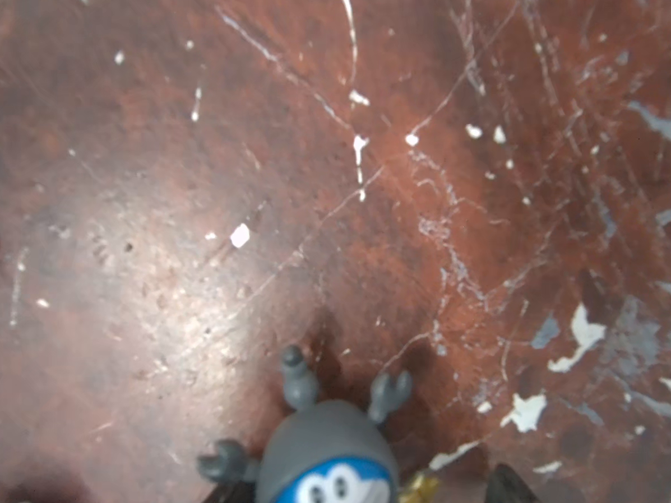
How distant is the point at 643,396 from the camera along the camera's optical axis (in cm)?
9.2

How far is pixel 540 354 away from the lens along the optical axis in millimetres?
92

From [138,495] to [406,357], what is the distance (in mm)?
76

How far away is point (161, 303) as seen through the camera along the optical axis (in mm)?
94

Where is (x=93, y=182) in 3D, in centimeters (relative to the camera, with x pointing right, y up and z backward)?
(-5.4, 1.5, -9.2)

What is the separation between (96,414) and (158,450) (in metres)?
0.017

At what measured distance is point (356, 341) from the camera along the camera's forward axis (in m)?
0.093

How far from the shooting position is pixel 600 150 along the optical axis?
3.39 inches

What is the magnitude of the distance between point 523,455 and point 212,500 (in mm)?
77

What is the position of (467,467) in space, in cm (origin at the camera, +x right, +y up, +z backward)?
(3.5, -5.4, -9.5)

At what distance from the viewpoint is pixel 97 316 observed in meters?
0.095

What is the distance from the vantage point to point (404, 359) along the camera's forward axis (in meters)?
0.093

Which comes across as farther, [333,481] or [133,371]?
[133,371]

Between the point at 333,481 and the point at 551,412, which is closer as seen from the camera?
the point at 333,481

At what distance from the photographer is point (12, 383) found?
0.097 m

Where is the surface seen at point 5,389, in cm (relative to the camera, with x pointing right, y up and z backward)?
(-7.9, -3.1, -9.8)

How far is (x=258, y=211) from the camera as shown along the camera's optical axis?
9.1 centimetres

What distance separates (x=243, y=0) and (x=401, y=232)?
5.9 cm

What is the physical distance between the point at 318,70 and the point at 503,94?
0.043 meters

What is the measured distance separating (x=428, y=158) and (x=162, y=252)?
65 mm

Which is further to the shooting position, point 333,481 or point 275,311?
point 275,311
